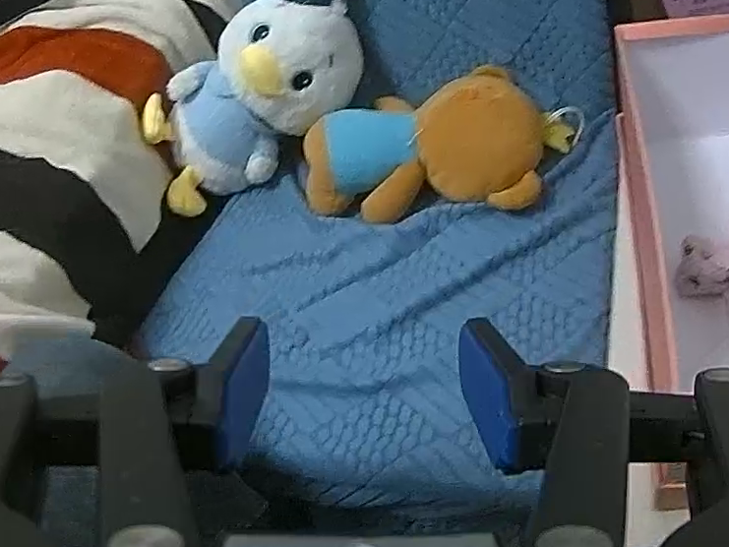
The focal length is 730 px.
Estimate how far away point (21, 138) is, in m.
0.596
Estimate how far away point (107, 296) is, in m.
0.584
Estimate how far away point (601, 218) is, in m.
0.587
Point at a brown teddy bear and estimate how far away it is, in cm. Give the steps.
Pixel: (478, 141)
Edge pixels: (305, 157), (571, 131)
Apparent span = √((571 - 305)² + (157 - 131)²) = 267 px
Physical span ≈ 23.6 cm
Depth = focal length · physical span / apparent span = 730 · 23.6 / 267 = 64.5 cm
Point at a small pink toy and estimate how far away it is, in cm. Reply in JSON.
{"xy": [713, 269], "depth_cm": 45.2}
